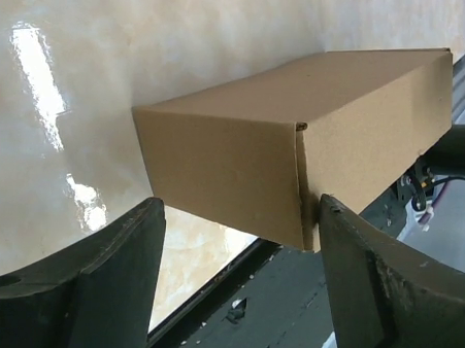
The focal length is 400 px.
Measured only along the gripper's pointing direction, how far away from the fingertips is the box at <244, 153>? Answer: 1.8 centimetres.
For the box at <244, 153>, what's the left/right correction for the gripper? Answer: Just about 0.2 centimetres right.
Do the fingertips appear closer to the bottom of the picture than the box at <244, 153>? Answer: Yes.
